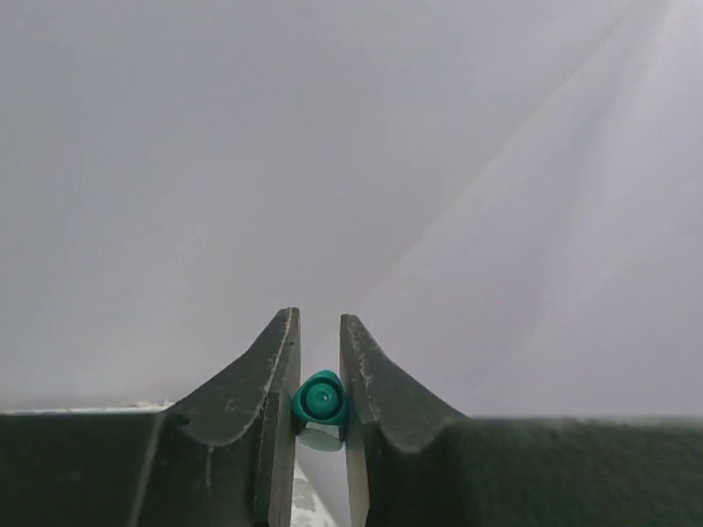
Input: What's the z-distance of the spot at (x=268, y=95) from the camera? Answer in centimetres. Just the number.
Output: 50.3
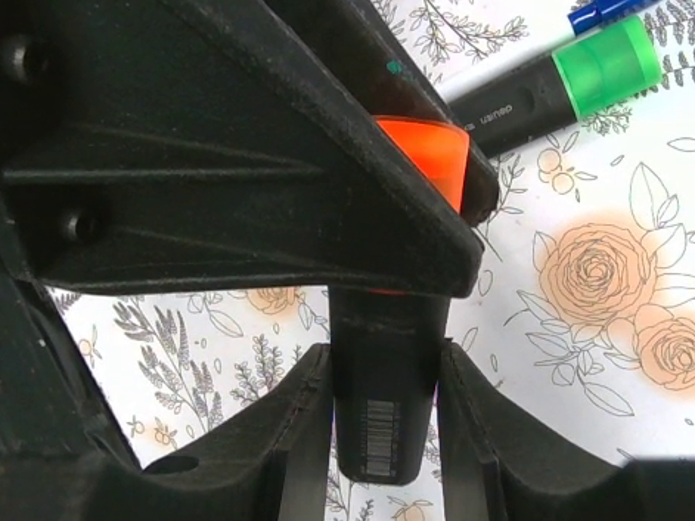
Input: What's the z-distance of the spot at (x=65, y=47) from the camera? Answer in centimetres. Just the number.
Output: 9.1
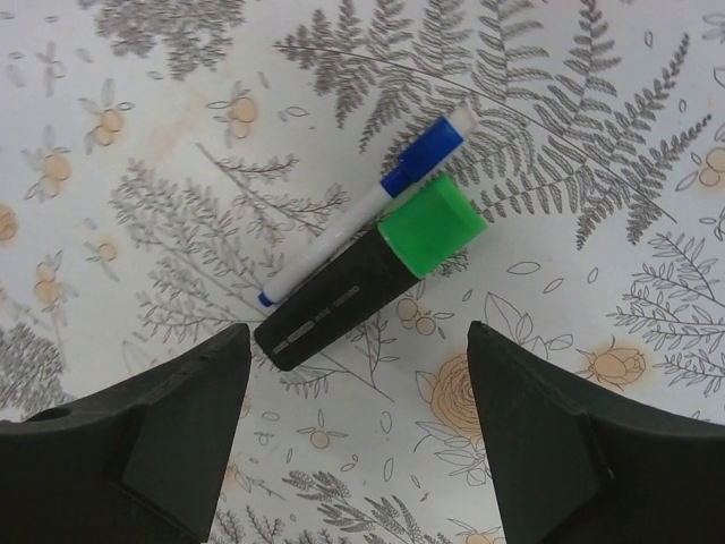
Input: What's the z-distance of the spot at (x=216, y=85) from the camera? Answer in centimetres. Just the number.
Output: 17.9
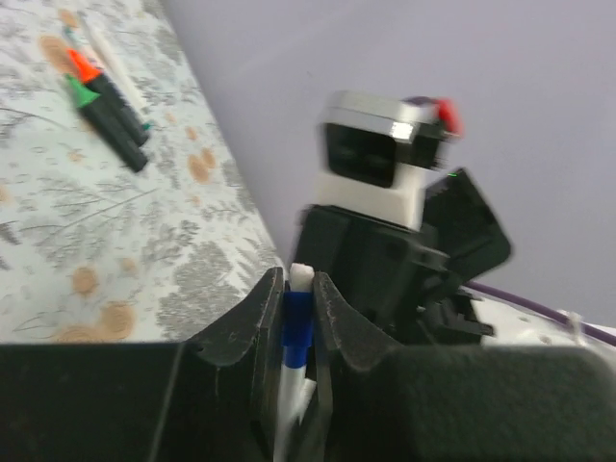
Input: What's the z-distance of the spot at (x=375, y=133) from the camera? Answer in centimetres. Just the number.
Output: 17.0
